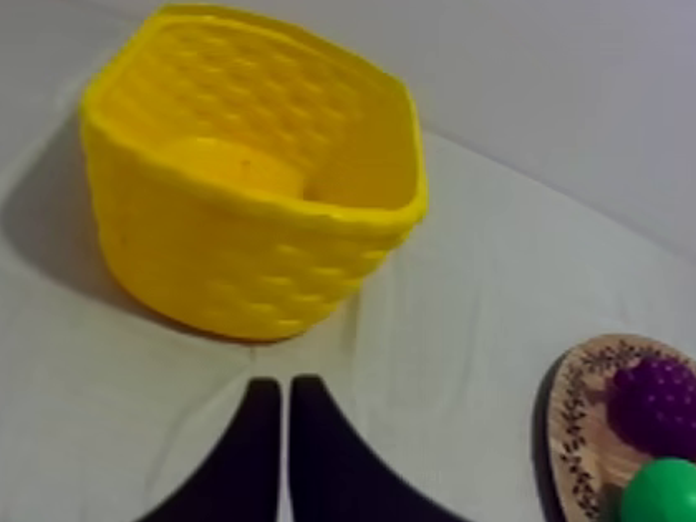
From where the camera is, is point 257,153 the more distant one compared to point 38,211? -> yes
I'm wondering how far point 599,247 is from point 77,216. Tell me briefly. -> Going straight from point 77,216 to point 599,247 covers 21.8 inches.
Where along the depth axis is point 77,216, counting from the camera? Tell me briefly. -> Point 77,216 has a depth from the camera of 16.1 inches.
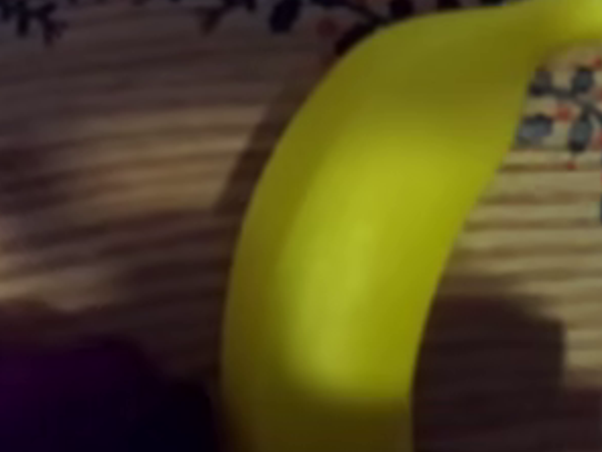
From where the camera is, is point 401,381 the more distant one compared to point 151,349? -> no
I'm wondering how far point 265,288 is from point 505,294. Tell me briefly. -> Going straight from point 505,294 to point 265,288 covers 2.3 inches.
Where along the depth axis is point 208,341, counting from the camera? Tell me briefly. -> Point 208,341 has a depth from the camera of 6.3 inches.
